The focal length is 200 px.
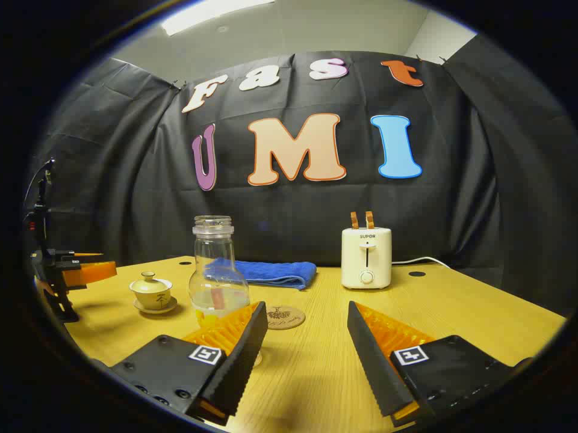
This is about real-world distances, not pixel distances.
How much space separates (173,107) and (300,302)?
1.48 m

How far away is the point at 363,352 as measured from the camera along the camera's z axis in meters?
0.08

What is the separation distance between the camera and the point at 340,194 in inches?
25.45

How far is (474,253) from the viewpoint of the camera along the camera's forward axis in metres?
0.46

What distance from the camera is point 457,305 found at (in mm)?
220

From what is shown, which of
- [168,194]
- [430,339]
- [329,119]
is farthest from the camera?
[168,194]

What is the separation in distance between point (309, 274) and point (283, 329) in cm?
27.1

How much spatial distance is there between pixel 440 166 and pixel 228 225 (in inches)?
28.82

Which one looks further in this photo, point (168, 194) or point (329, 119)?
point (168, 194)

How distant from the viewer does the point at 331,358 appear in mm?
170

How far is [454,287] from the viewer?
30.4 centimetres

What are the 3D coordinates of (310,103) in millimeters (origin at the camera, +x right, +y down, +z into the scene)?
(77, -549, 690)

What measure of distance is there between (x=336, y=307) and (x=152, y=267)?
0.69 metres

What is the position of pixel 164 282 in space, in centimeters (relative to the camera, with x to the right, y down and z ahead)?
(-24.2, 13.8, 29.3)

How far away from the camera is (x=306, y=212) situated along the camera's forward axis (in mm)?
684

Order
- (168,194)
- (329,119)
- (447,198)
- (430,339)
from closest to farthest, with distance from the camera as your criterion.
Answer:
(430,339)
(447,198)
(329,119)
(168,194)

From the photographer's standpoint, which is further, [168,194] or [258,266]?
[168,194]

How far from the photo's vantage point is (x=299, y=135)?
0.69m

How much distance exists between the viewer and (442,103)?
50.5 cm

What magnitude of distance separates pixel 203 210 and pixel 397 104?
0.98 metres

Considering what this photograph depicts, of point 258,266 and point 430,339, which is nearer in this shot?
point 430,339

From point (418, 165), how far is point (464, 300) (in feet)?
1.75

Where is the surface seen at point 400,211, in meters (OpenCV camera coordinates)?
(0.379, -0.020, 0.581)
